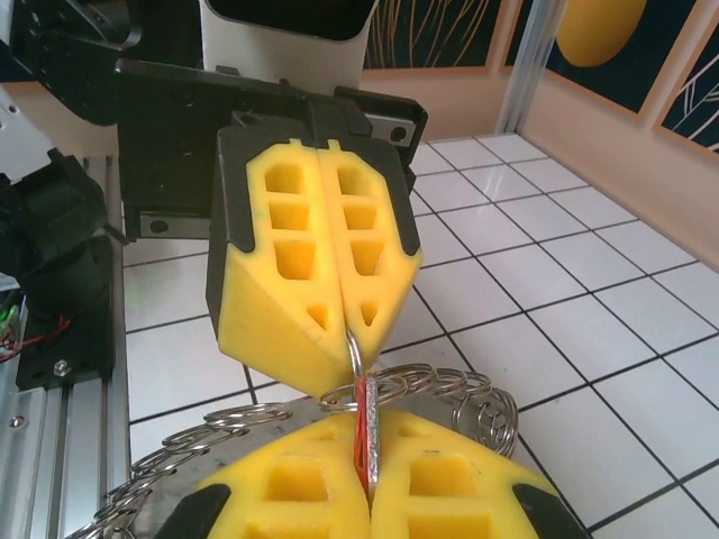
* **point <702, 155> distance from viewpoint:** 60.3 cm.
* **point <288, 323> depth from viewpoint:** 9.7 cm.
* **camera-to-point <644, 323> distance:** 49.0 cm.
* **depth diff point <389, 82> - point <708, 248>:** 14.6 cm.
* **point <644, 323> ↔ point <288, 323> distance:** 51.7 cm.
* **deeper object, point <284, 177> vs point <484, 357>:** Point <484, 357>.
